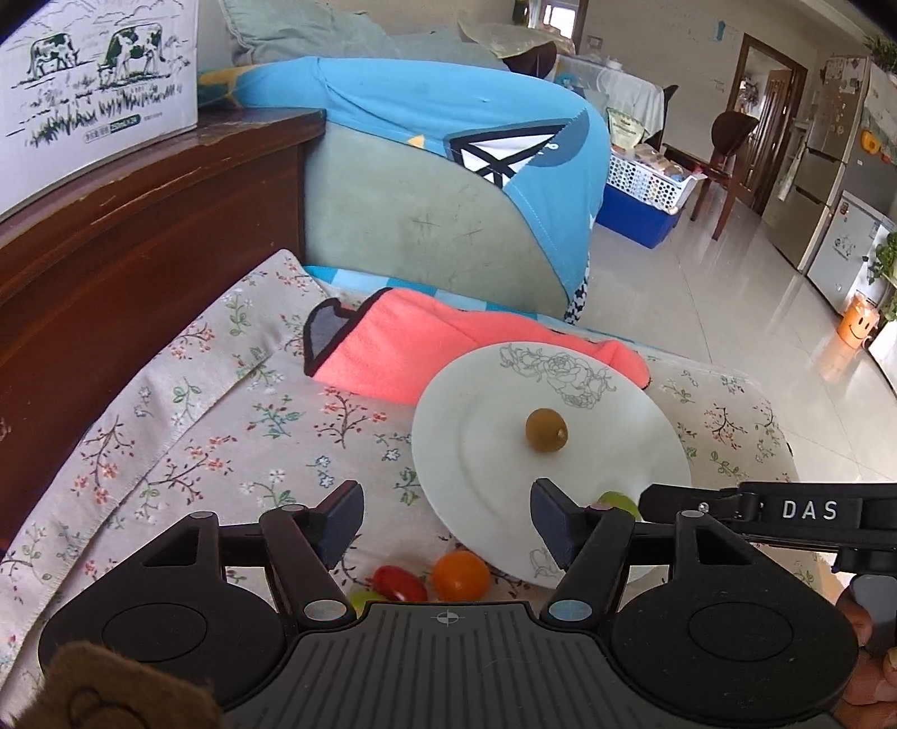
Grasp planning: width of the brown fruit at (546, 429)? about 0.030 metres
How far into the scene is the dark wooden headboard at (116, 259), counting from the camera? about 0.204 metres
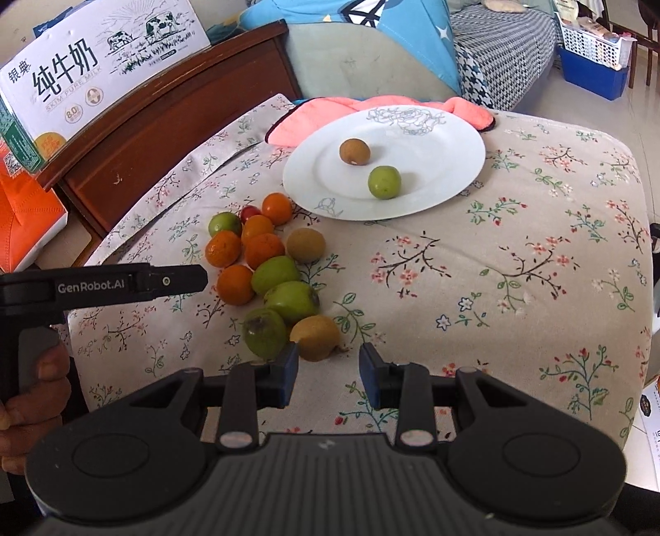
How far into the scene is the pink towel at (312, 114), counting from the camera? about 0.382 metres
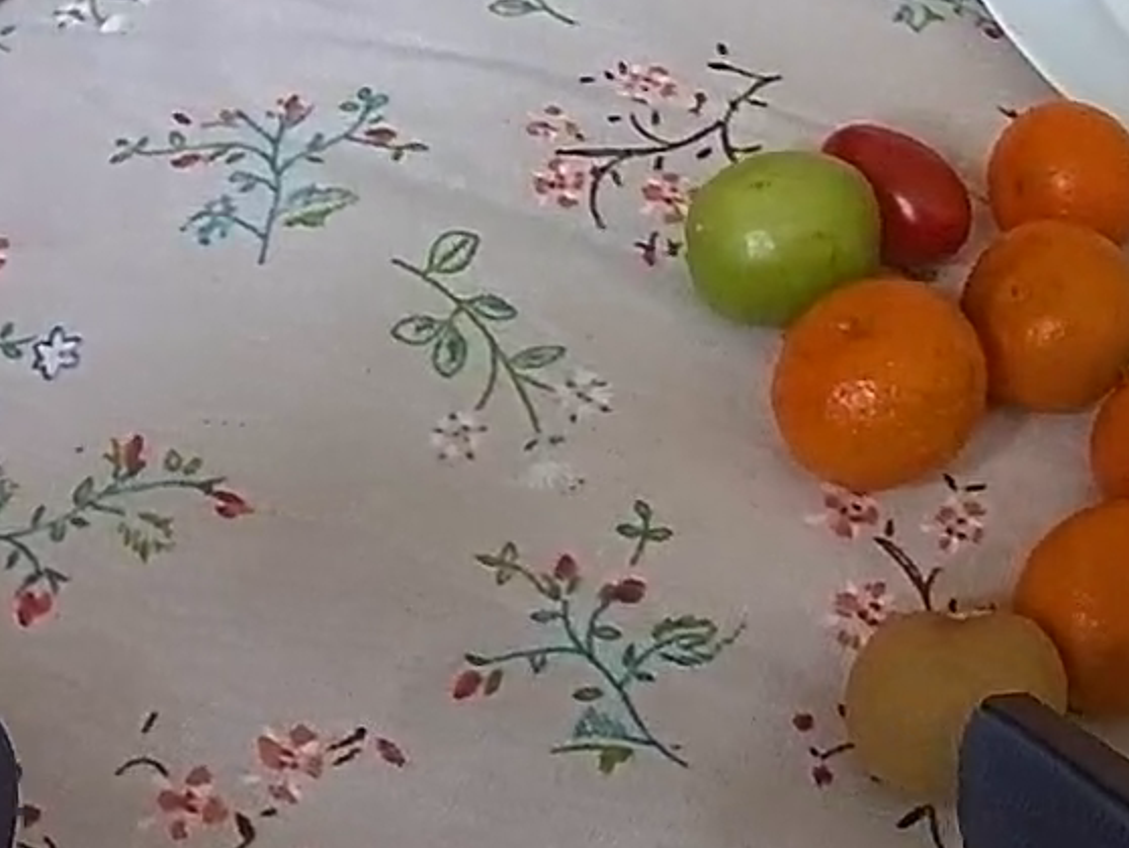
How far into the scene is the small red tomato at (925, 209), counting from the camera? about 0.256 metres
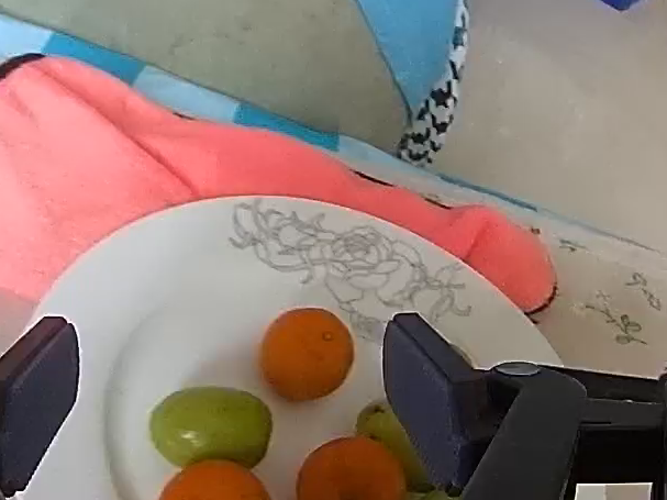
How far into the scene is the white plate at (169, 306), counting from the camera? about 0.285 metres
